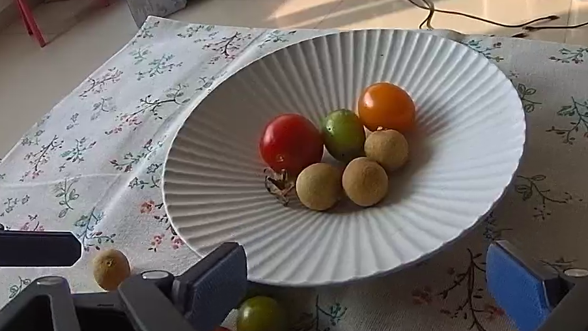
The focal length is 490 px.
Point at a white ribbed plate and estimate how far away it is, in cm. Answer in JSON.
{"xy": [469, 133], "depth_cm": 26.6}
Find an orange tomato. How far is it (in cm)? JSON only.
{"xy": [386, 107], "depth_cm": 28.2}
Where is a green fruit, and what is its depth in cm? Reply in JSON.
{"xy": [263, 324], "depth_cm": 20.6}
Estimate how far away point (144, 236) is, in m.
0.285
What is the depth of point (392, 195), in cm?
26.3
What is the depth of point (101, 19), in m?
1.543
